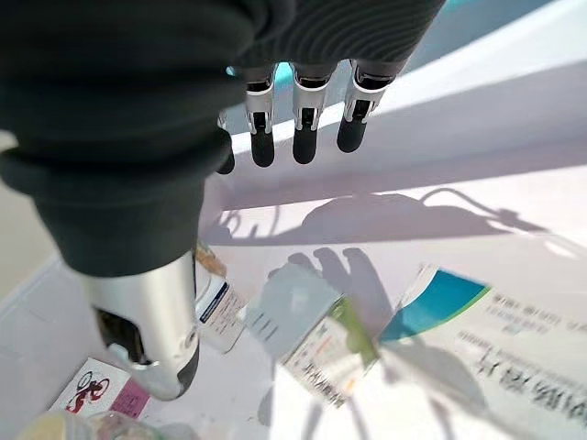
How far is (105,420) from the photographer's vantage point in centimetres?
12.1

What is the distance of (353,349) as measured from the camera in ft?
0.446

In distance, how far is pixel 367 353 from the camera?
0.144 meters

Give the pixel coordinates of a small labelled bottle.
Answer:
[215,302]

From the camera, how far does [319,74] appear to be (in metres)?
0.090

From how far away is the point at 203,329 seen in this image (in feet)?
0.620

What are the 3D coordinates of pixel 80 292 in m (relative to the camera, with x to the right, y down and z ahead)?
(-0.175, 0.059, 0.237)

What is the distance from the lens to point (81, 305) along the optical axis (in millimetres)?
237

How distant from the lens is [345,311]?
4.87 inches

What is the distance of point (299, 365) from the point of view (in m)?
0.116

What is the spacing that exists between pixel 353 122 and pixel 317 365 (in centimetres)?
10.3

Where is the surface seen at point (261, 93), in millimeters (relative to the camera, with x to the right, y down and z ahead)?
(-9, -45, 99)
